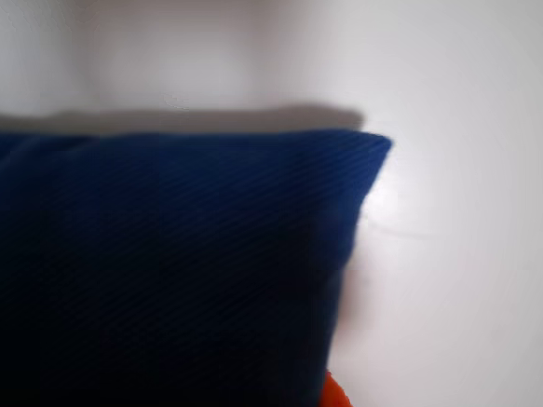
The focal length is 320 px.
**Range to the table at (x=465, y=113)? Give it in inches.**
roughly 4.8 inches

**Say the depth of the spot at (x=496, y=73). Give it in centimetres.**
roughly 11.8 centimetres

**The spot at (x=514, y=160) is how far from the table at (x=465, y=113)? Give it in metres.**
roughly 0.030 metres

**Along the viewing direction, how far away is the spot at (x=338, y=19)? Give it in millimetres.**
roughly 112 millimetres

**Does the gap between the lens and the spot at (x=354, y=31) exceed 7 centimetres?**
yes

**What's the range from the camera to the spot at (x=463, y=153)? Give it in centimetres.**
roughly 12.8 centimetres

